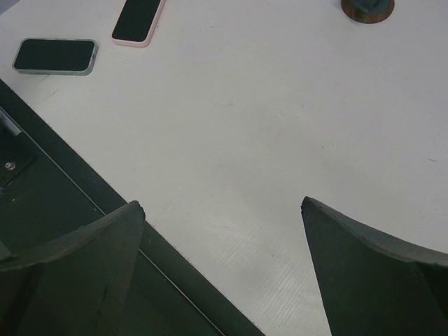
The depth of the dark phone at (55, 57) is 50.1 cm.
The straight-line distance between the pink phone at (138, 20) and the dark phone at (55, 57) is 16.9 cm.
The depth of the pink phone at (138, 20) is 51.7 cm.
The camera sees pixel (363, 155) at a depth of 41.3 cm.
From the camera's viewpoint, the closer of pixel (24, 225) and pixel (313, 251) is pixel (313, 251).
The z-distance from the camera to pixel (374, 277) is 7.7 cm.
